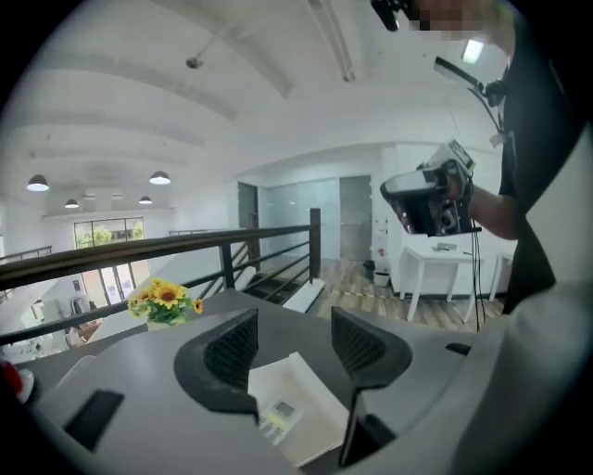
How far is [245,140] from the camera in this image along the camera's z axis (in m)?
2.894

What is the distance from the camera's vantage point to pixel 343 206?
13.502 feet

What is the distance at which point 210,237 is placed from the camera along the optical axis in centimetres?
67.7

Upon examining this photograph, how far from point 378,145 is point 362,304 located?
7.847ft

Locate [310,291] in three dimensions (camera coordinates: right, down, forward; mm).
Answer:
(232, 856, 2153)

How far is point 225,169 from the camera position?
10.993 feet

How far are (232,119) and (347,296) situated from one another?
15.942 feet

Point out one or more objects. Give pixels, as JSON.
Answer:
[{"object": "white remote control", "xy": [278, 411]}]

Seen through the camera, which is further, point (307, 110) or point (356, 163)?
point (356, 163)

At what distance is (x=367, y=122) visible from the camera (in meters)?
1.705

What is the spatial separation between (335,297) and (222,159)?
169.98 inches

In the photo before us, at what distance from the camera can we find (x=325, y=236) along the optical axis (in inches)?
176.04

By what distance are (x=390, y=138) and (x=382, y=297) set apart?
2.387 m

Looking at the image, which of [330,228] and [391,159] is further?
[330,228]

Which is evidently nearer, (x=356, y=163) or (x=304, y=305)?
(x=304, y=305)

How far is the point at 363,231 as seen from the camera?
3887mm

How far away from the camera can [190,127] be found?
277.6cm

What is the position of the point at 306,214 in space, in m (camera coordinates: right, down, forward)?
(0.338, -0.810, 4.748)
